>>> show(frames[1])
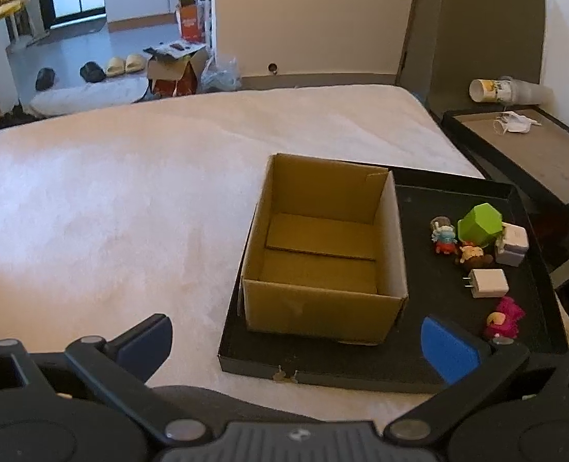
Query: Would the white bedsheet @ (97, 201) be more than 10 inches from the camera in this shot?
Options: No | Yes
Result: Yes
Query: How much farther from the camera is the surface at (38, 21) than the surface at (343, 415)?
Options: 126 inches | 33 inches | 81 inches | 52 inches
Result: 81 inches
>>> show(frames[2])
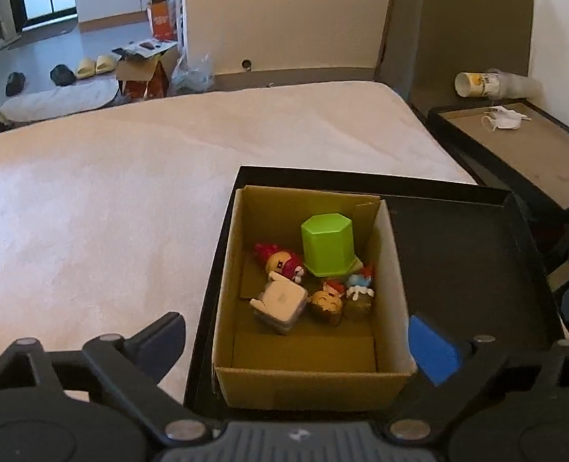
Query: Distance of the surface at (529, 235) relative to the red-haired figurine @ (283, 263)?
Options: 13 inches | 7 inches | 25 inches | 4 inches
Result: 13 inches
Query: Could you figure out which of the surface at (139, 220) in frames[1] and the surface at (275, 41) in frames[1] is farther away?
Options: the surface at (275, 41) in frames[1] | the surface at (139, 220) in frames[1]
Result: the surface at (275, 41) in frames[1]
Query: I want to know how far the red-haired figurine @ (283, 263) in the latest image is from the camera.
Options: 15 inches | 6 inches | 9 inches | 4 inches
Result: 15 inches
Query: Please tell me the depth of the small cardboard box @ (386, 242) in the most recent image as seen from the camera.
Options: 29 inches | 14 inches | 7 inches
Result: 14 inches
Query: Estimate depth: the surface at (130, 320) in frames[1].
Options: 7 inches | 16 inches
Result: 16 inches
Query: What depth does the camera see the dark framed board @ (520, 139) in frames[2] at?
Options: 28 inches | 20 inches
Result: 28 inches
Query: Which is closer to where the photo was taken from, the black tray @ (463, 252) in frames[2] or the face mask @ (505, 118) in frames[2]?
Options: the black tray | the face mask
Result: the black tray
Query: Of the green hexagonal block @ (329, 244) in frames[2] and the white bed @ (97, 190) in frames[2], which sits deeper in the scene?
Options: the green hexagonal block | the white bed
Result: the white bed
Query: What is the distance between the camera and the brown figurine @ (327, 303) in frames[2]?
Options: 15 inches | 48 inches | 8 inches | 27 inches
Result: 15 inches
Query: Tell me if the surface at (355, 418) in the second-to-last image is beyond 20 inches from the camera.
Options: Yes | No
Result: No
